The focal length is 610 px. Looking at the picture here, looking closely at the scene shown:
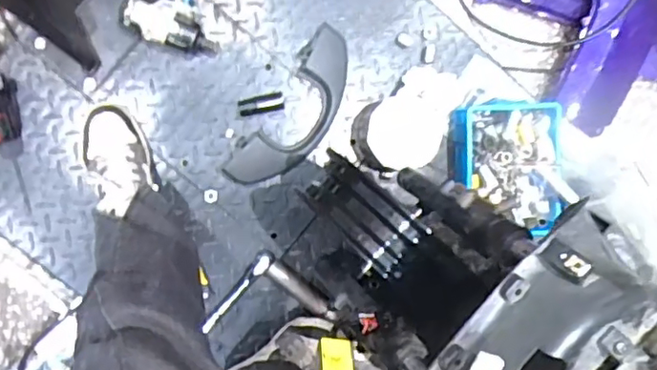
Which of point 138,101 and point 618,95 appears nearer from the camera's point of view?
point 138,101

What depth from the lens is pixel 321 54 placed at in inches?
43.41

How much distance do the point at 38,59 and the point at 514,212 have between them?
34.73 inches

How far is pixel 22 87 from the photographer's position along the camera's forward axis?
110.2 centimetres

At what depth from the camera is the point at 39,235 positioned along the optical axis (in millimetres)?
1127

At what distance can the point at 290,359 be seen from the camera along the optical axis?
3.282 ft

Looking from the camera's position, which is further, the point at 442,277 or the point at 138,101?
the point at 138,101

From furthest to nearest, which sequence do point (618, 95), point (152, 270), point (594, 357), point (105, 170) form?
point (618, 95) > point (105, 170) > point (152, 270) > point (594, 357)

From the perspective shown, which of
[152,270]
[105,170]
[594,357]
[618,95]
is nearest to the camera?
[594,357]

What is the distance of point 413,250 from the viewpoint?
0.77 m

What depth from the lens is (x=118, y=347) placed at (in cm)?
58.6

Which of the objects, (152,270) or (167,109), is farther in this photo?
(167,109)

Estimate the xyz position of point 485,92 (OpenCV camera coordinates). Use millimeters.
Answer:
(283, -167, 1102)

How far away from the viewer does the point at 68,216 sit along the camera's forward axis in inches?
43.82

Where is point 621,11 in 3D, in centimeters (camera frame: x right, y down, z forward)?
(58.3, -34.5, 122.1)

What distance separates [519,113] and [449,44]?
0.18 m

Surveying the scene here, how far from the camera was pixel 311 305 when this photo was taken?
3.457 ft

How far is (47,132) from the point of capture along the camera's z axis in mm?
1119

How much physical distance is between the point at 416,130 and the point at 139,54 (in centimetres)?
51.3

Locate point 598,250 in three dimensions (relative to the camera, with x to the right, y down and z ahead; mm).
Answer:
(253, 61, 574)

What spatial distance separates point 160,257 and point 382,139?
421mm

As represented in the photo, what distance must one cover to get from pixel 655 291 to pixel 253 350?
2.336 feet

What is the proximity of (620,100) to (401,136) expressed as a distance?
0.54 m
